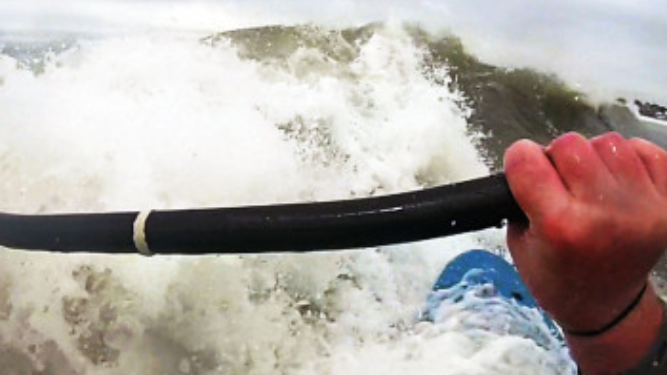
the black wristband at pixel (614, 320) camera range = 103.5 centimetres
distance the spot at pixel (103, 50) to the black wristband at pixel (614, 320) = 39.1 centimetres
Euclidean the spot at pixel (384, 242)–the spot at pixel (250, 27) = 17.7 centimetres
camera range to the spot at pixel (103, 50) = 109.2 centimetres
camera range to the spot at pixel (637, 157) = 100.4 centimetres
